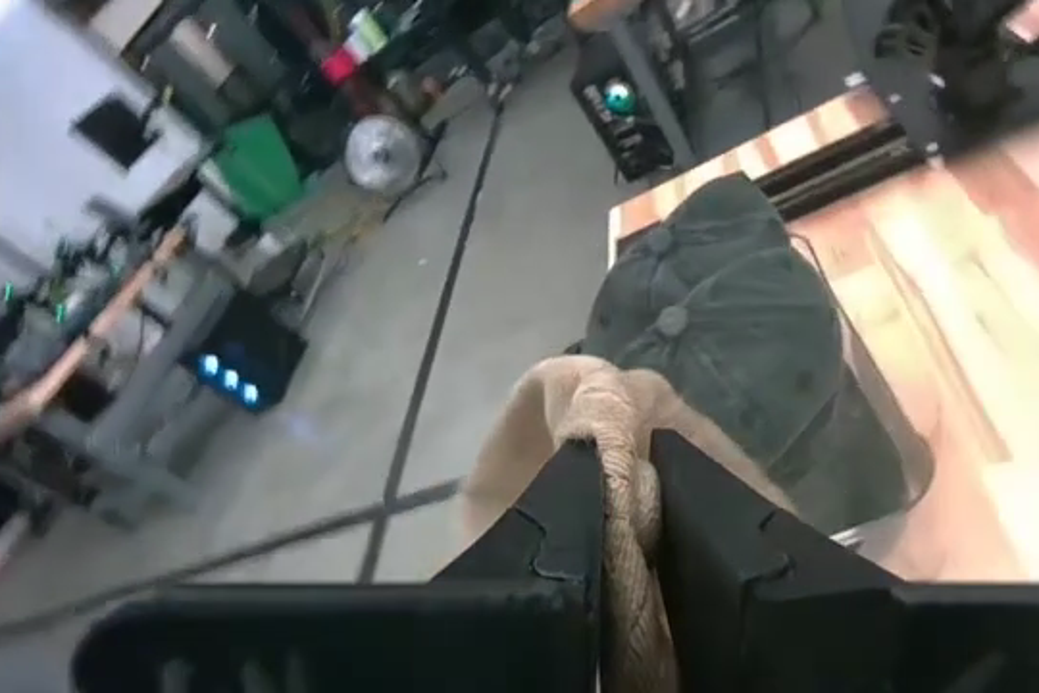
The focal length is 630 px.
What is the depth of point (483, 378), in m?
2.25
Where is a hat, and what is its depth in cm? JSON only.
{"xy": [714, 314], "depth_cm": 32.5}
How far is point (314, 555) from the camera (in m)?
2.11
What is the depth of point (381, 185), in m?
3.95
